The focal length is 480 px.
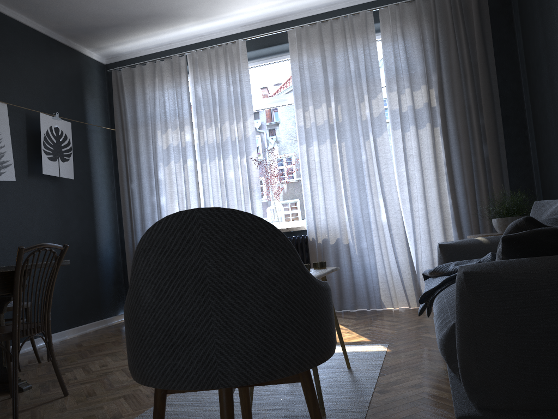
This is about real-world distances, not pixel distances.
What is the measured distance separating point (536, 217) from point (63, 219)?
4050 mm

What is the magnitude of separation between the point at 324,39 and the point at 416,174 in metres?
1.58

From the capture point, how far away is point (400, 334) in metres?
3.27

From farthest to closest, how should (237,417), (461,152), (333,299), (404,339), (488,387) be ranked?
(333,299) → (461,152) → (404,339) → (237,417) → (488,387)

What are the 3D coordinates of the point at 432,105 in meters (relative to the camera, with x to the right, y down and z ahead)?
(1.38, -1.00, 4.32)

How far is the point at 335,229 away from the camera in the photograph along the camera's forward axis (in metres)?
4.59

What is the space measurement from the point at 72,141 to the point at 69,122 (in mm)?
239

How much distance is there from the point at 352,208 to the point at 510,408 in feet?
11.0

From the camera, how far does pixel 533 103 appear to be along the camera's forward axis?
400 cm

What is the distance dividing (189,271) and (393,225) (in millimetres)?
3407

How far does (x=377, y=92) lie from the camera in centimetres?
450

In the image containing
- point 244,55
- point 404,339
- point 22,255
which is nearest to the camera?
point 22,255

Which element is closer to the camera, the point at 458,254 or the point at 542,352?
the point at 542,352

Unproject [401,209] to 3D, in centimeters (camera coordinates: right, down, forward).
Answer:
(112, -7, 442)

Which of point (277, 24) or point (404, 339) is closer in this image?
point (404, 339)

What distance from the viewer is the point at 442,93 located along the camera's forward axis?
430cm

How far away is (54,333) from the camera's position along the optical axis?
14.5 ft

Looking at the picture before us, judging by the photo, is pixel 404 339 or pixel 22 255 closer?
pixel 22 255

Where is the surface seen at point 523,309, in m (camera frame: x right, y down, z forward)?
(0.59, 0.22, 1.16)

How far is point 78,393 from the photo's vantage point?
262 centimetres

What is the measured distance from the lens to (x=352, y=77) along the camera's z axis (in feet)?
15.0

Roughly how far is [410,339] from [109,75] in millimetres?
4454

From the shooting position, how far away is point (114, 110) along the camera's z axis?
5.32m
